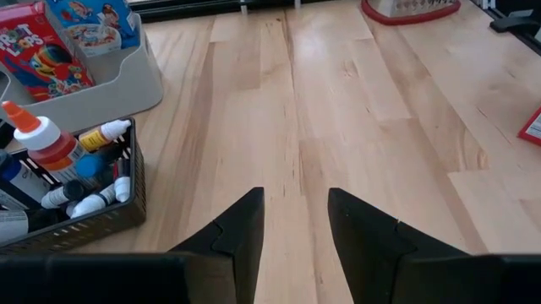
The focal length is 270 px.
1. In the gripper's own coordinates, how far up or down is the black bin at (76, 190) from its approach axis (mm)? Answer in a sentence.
The up/down move of the end effector in its own frame that lines it up with the black bin at (76, 190) is 58 mm down.
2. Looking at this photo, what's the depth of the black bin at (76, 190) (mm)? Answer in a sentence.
Along the camera's viewing axis, the black bin at (76, 190) is 243 mm out.
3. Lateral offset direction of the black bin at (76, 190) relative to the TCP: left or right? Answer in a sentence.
To center on the black bin at (76, 190), the arm must translate left.
